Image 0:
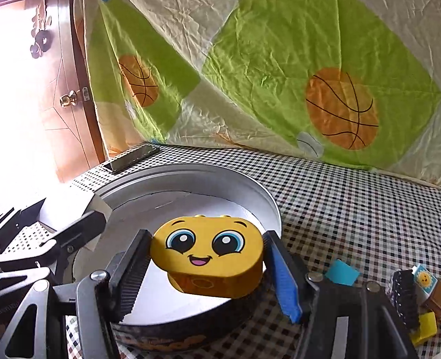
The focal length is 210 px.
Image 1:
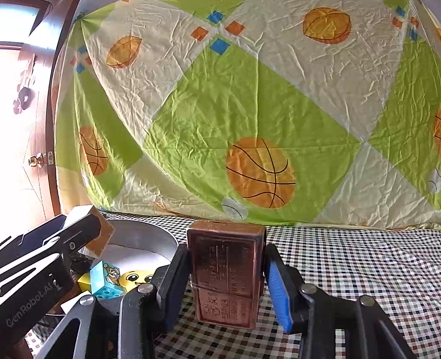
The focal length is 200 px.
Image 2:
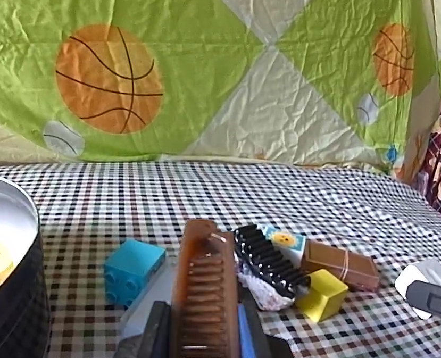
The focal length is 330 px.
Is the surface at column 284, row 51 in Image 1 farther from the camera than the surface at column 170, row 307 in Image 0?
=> Yep.
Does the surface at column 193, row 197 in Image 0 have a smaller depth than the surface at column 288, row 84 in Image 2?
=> Yep.
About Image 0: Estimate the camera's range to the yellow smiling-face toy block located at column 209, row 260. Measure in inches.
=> 3.9 inches.
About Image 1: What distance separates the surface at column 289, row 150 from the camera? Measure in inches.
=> 16.3 inches.
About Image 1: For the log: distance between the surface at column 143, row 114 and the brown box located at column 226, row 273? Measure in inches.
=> 19.4 inches.
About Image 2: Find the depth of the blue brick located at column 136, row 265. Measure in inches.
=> 8.0 inches.
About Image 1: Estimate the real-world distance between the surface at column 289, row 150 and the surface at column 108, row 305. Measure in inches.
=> 16.4 inches.
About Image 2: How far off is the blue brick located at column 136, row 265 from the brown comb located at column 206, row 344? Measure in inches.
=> 4.5 inches.
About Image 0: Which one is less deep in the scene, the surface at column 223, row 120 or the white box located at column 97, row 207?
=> The white box located at column 97, row 207.
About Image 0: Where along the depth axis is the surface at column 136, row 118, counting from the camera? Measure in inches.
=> 23.3 inches.
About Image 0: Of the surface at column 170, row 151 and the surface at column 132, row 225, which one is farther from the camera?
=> The surface at column 170, row 151.
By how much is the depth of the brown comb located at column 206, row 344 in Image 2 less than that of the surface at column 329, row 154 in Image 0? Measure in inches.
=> 12.1 inches.
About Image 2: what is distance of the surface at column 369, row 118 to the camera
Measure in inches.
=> 24.3 inches.
